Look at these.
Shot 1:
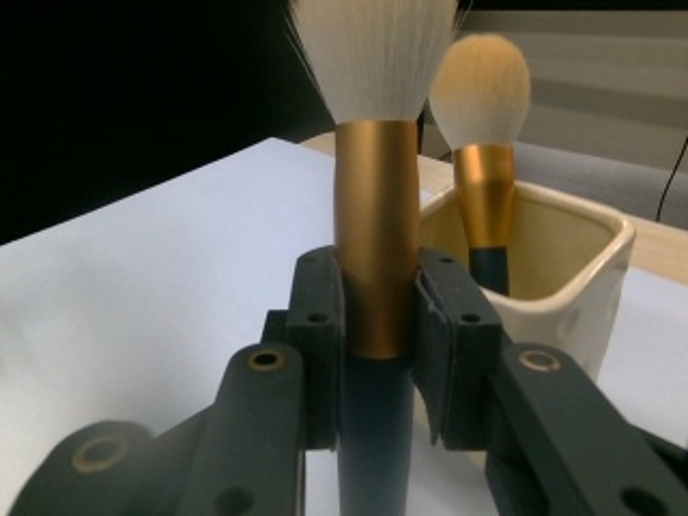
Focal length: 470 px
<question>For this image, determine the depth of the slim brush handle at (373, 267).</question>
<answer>82 millimeters</answer>
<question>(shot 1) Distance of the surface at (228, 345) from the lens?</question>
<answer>311 millimeters</answer>
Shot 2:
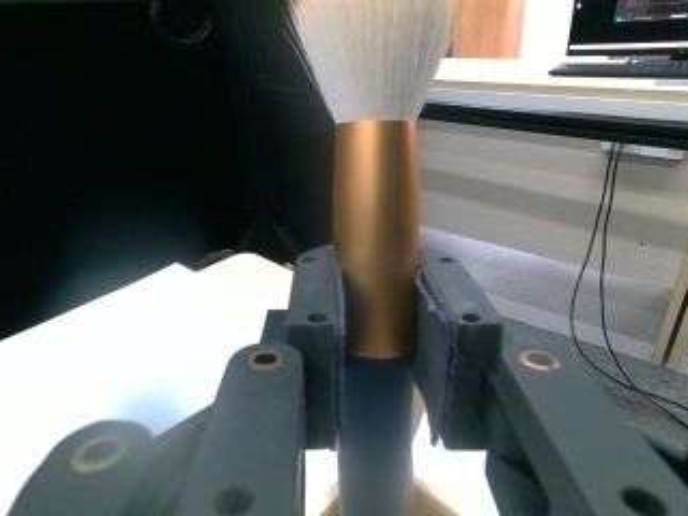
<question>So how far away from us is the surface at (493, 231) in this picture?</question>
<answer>1439 millimeters</answer>
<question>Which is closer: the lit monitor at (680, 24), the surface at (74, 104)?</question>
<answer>the surface at (74, 104)</answer>
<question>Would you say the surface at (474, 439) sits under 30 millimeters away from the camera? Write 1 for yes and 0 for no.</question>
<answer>0</answer>
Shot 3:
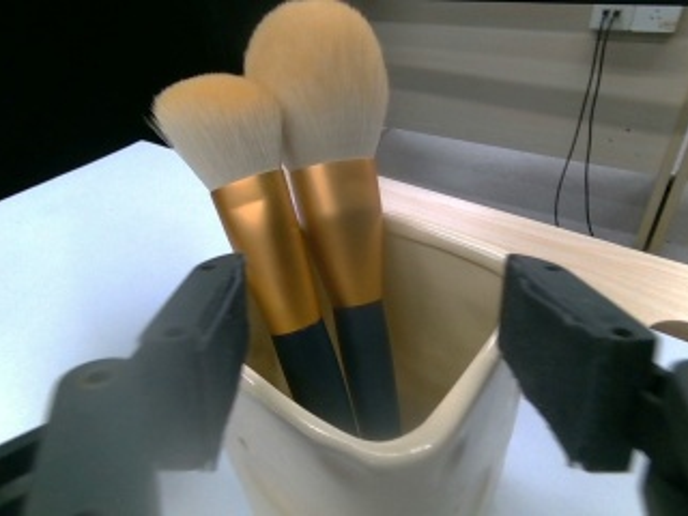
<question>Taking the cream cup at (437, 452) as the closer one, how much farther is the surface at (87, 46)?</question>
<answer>908 millimeters</answer>
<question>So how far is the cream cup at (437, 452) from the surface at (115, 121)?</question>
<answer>1203 millimeters</answer>
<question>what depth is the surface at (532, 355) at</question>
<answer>81 millimeters</answer>
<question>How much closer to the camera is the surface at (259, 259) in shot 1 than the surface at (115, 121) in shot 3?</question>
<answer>700 millimeters</answer>
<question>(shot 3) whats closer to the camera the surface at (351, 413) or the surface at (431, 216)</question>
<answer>the surface at (351, 413)</answer>
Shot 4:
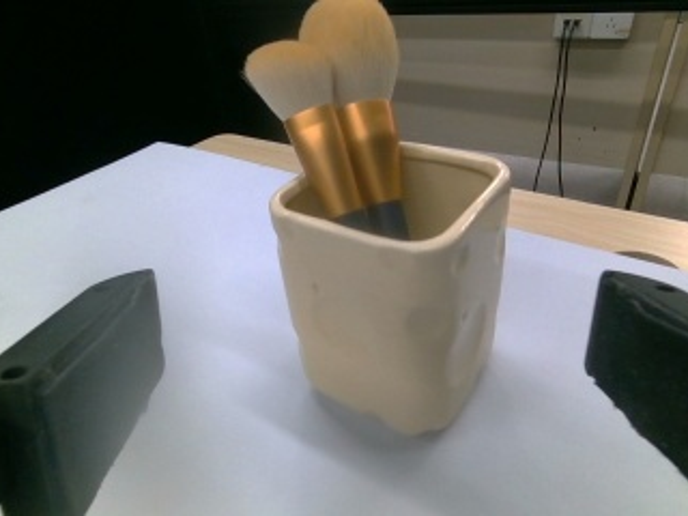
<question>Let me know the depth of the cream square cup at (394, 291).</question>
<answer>163 millimeters</answer>
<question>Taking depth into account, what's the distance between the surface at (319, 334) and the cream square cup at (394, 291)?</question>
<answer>54 millimeters</answer>
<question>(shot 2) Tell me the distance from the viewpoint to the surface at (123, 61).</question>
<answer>1142 millimeters</answer>
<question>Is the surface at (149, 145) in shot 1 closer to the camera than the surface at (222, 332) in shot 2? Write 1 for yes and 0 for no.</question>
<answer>0</answer>
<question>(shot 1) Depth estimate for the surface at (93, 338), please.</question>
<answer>333 millimeters</answer>
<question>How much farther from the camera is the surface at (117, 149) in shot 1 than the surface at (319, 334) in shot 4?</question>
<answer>933 millimeters</answer>
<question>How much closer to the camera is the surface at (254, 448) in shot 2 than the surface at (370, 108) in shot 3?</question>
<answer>87 millimeters</answer>
